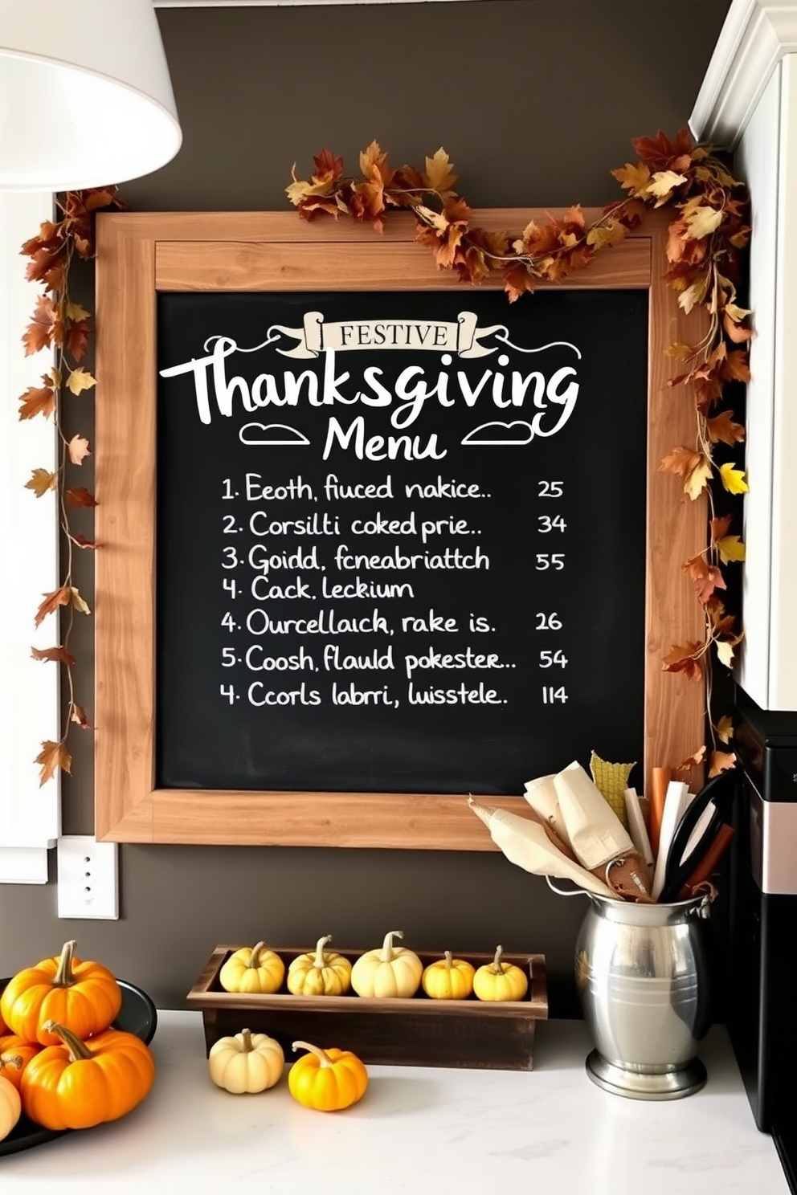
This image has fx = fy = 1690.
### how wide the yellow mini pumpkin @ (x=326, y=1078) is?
0.08 m.

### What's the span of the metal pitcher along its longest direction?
0.19 m.

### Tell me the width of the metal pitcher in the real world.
0.12 m.

